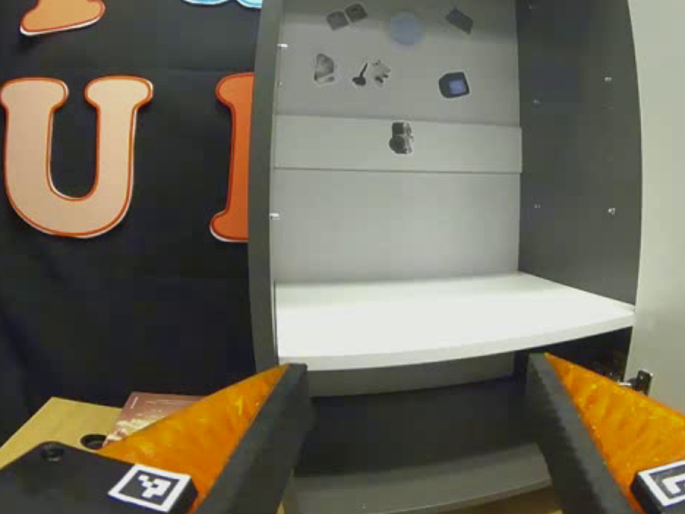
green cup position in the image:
not in view
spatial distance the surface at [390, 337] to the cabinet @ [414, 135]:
14.2 inches
